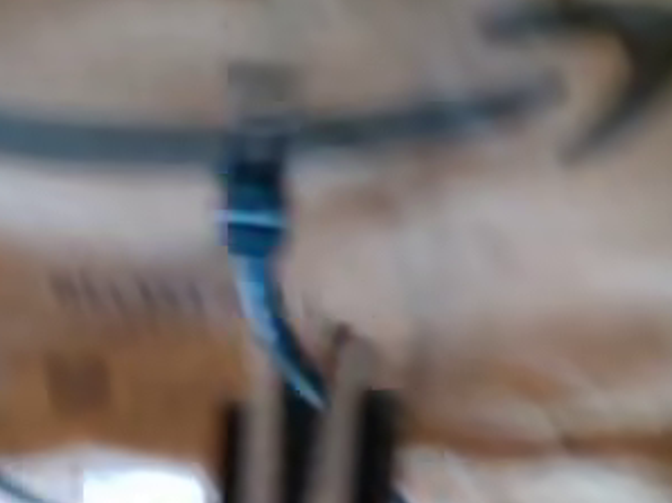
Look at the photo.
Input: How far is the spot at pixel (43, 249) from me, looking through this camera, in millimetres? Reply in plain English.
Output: Along the camera's viewing axis, the spot at pixel (43, 249) is 437 millimetres out.
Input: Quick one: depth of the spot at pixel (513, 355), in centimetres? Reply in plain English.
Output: The range from the camera to the spot at pixel (513, 355) is 47 centimetres.
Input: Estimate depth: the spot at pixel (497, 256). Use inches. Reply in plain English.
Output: The distance from the camera to the spot at pixel (497, 256) is 17 inches.
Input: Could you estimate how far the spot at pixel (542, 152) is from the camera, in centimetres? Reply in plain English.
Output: Relative to the camera, the spot at pixel (542, 152) sits at a depth of 40 centimetres.
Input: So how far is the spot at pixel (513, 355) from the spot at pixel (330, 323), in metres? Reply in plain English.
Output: Measured point to point, the spot at pixel (513, 355) and the spot at pixel (330, 323) are 0.06 metres apart.
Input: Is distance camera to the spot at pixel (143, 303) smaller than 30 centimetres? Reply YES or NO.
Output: NO
